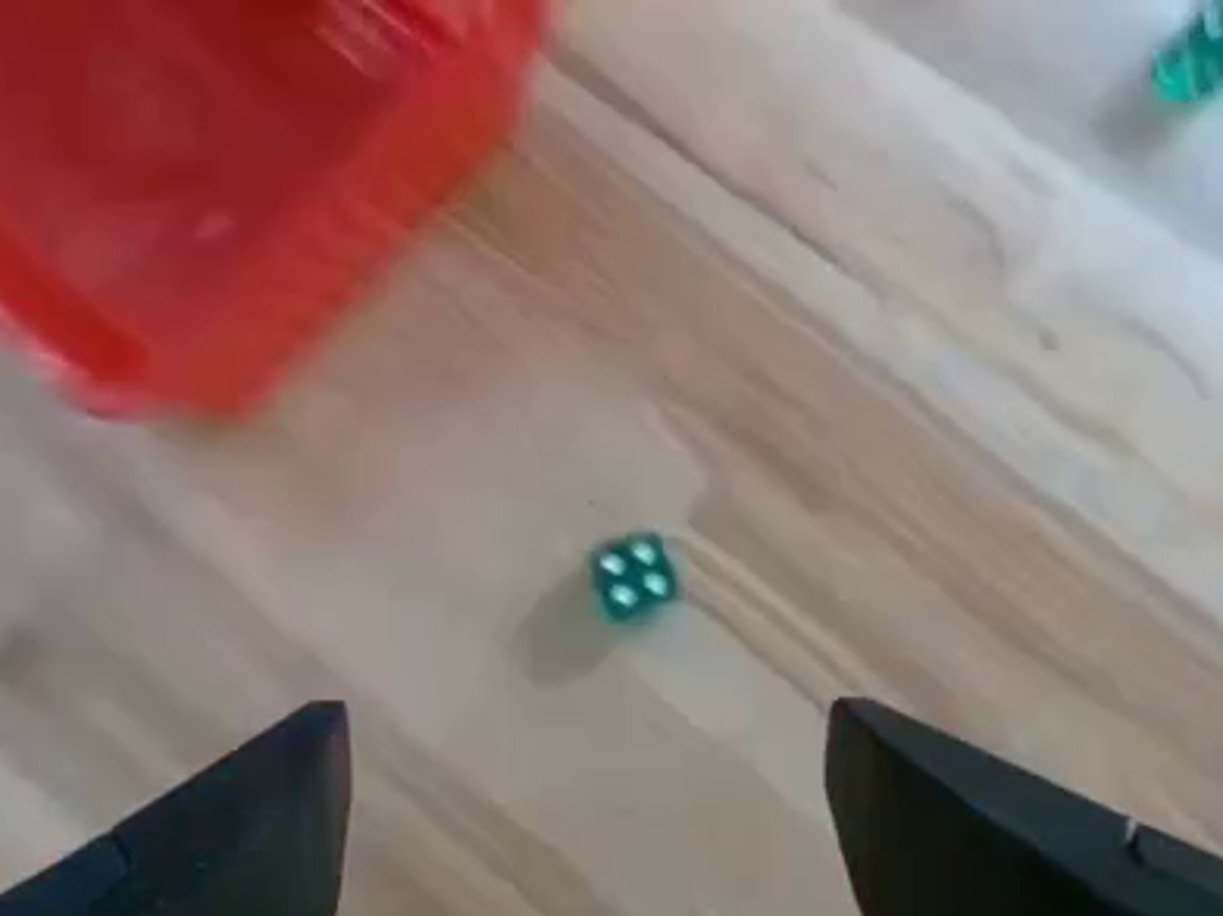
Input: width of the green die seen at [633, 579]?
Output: I'd say 1.5cm.
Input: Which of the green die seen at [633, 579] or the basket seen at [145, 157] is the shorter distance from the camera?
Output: The green die, by the look of it.
